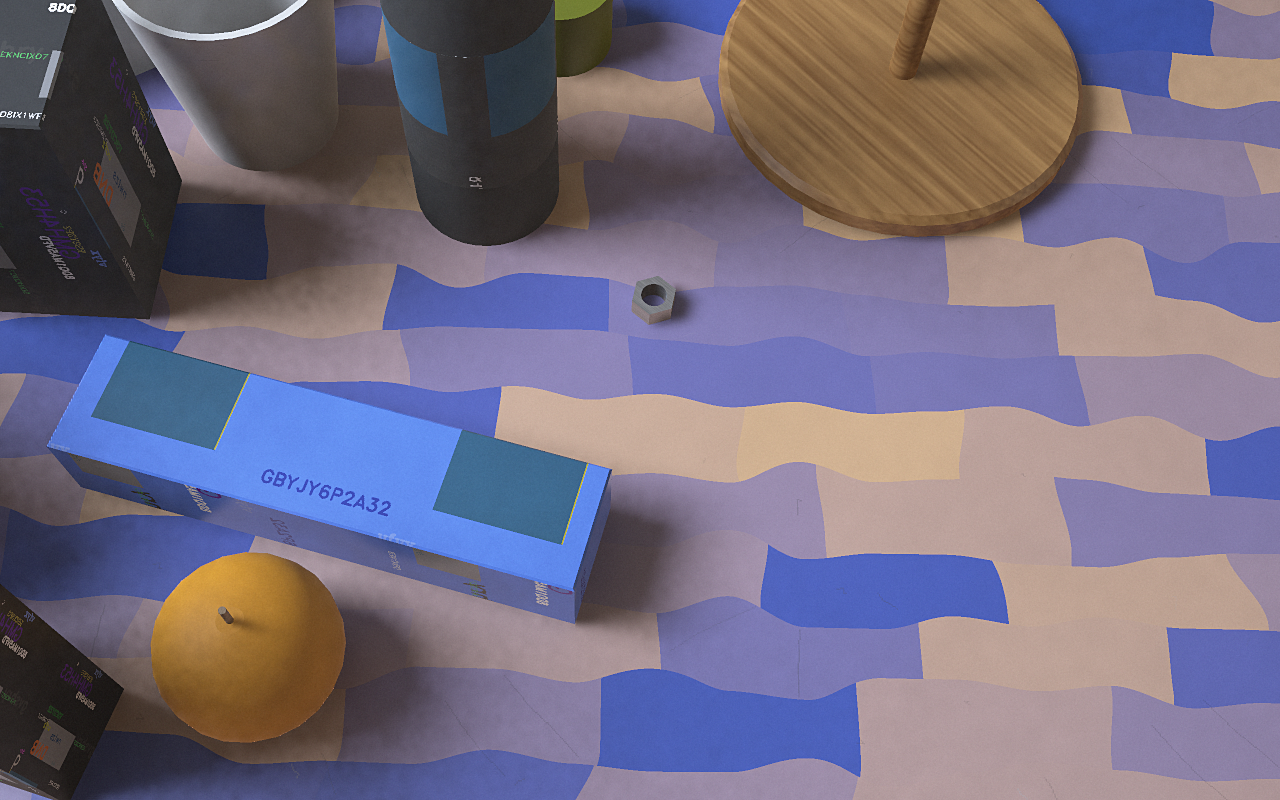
> Let me know the depth of the nut seen at x=653, y=289. Give it in inches.
21.4
> I'd like the distance from the camera to the box seen at x=336, y=477. Give it in inches.
18.3
> In the actual world, the box seen at x=336, y=477 is how far from the nut seen at x=653, y=289? Give it in inches.
6.0
> Less than 10 inches between the lens and point x=597, y=484?
no
> How far is point x=102, y=407 from where the picture was taken? Give it in inches.
18.7
> Tell me which of point x=21, y=130 and point x=699, y=547 sits nearer to the lens.
point x=21, y=130
